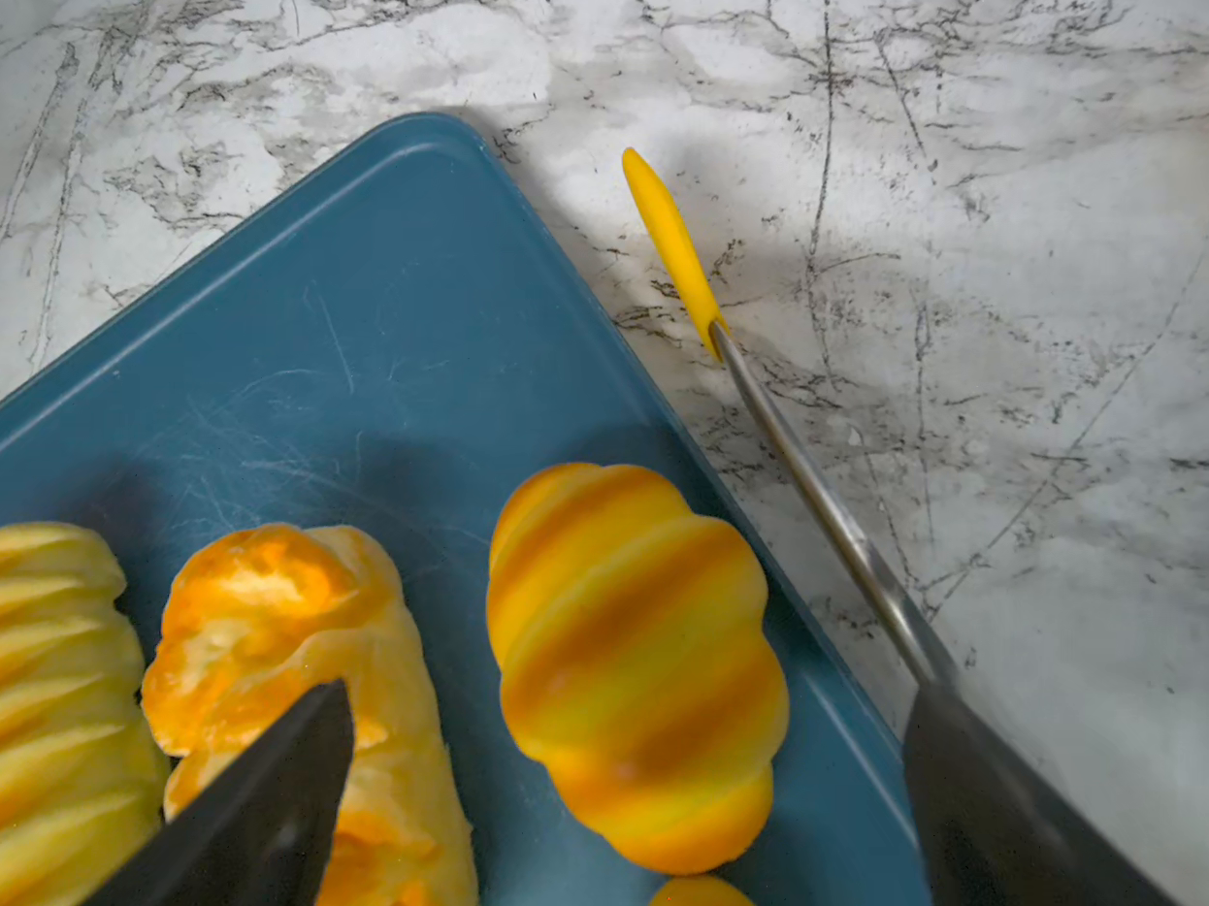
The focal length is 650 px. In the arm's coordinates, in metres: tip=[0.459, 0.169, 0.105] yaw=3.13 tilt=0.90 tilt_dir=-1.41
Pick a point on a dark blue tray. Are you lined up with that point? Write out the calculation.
Dark blue tray: pixel (381, 352)
Spot straight below the gripper: (672, 712)
Error right in the image ~ -0.106 m
Error up in the image ~ 0.100 m
Image right, in the arm's axes = (cos(yaw), sin(yaw)) = (cos(3.13), sin(3.13)) = (-1.000, 0.012)
Image up, in the arm's axes = (-sin(yaw), cos(yaw)) = (-0.012, -1.000)
Move = error right * image right + error up * image up = -0.106 * (-1.000, 0.012) + 0.100 * (-0.012, -1.000) = (0.105, -0.101) m
Goal = tip + move = (0.459, 0.169) + (0.105, -0.101) = (0.564, 0.068) m
Distance to move = sqrt(0.105**2 + (-0.101)**2) = 0.146 m
Lined up (within 0.02 m)? 0.146 >= 0.02, so no
